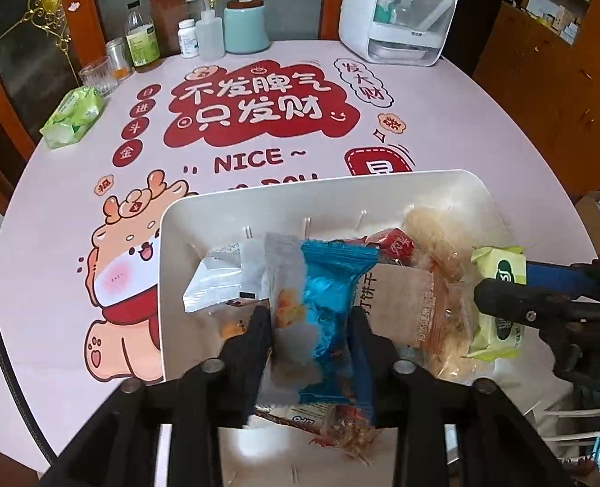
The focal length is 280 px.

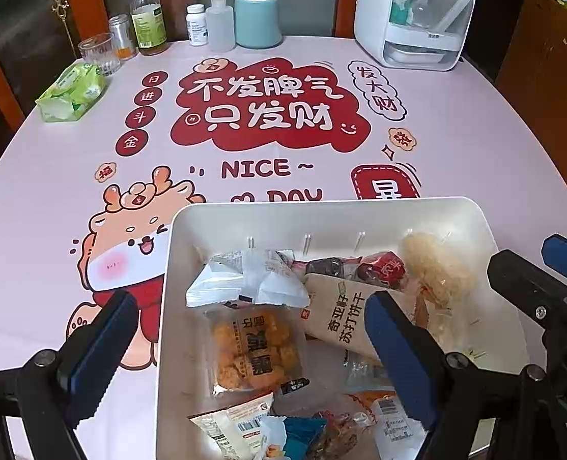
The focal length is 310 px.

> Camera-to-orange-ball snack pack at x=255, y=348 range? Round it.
It's 25cm away.
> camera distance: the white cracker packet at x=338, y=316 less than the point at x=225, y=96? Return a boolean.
True
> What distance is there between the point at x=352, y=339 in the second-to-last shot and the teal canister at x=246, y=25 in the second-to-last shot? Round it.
Approximately 65cm.
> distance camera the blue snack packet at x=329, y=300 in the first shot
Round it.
Looks like 11cm.
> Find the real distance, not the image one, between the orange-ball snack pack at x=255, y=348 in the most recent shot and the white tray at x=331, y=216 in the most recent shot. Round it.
Somewhere around 14cm.
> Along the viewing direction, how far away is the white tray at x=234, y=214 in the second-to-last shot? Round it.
I'd say 24cm.
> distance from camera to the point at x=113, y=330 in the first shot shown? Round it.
About 23cm from the camera.
